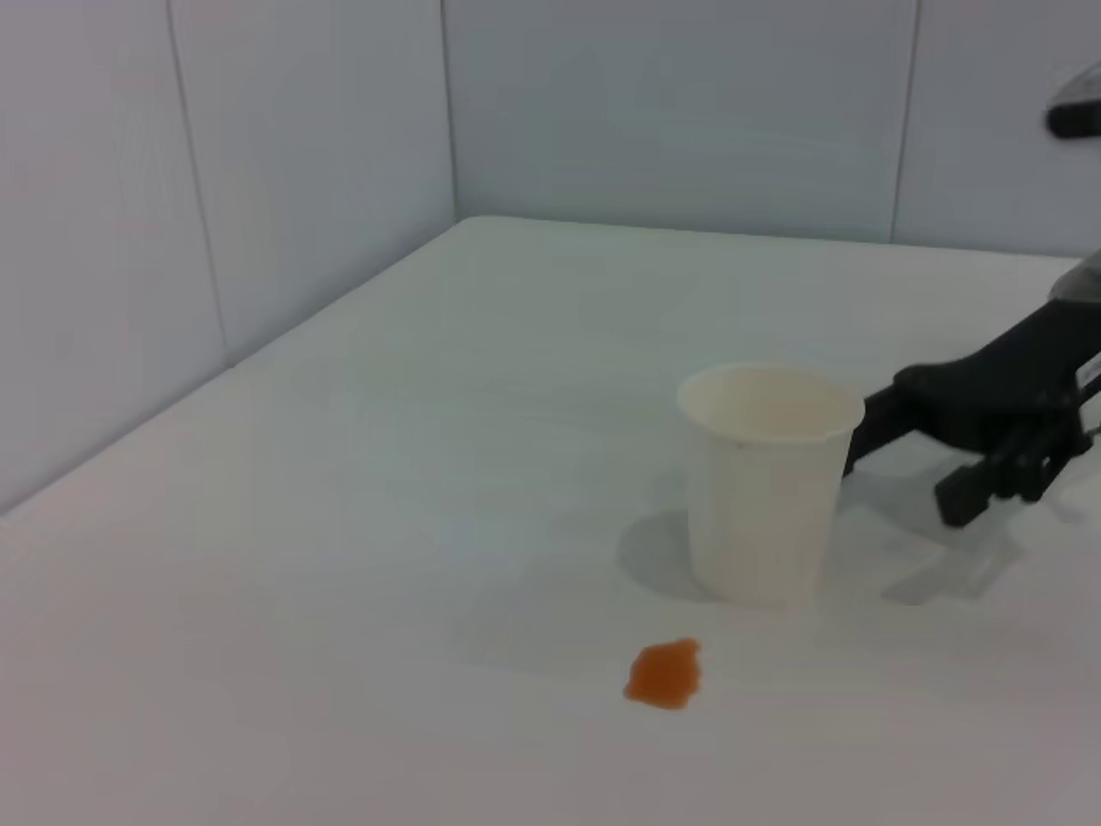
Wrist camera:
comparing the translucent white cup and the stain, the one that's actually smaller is the stain.
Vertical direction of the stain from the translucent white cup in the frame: down
